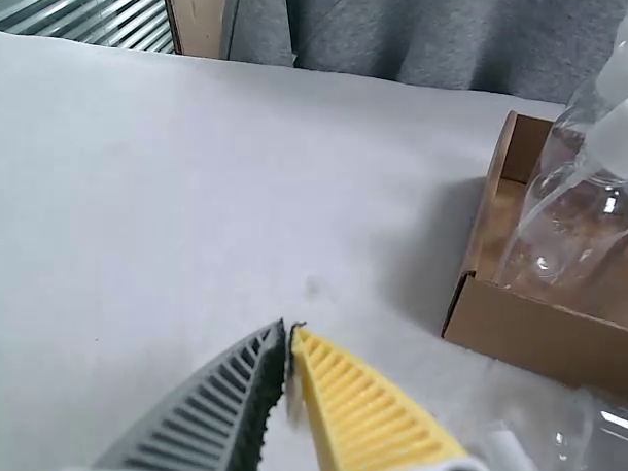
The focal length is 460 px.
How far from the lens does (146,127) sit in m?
0.378

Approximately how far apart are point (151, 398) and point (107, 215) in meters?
0.134

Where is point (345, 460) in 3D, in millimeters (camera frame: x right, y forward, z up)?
(6, 83, -40)

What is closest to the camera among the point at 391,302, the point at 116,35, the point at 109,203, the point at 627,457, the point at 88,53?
the point at 627,457

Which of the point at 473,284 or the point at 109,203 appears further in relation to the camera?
the point at 109,203

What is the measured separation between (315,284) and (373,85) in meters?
0.253

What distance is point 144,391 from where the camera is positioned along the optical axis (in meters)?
0.215

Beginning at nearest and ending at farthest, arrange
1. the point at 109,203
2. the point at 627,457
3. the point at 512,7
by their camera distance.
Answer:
the point at 627,457
the point at 109,203
the point at 512,7

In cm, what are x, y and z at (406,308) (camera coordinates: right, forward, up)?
(5.0, 25.4, -4.0)

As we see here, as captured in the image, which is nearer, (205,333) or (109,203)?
(205,333)

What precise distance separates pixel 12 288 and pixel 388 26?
0.351 m

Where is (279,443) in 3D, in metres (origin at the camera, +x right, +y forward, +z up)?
(-0.015, 0.200, -0.090)

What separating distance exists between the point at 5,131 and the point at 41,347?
22.3 cm

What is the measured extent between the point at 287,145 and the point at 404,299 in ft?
0.548

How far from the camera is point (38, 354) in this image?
0.225 metres

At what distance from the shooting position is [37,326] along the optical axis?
0.237 m

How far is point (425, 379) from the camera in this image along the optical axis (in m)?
0.227

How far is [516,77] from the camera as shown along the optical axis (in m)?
0.419

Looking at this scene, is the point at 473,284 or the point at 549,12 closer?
the point at 473,284

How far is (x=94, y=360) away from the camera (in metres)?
0.224

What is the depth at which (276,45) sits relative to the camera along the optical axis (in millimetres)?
455

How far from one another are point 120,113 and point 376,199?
0.230 m

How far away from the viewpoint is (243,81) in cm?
44.2
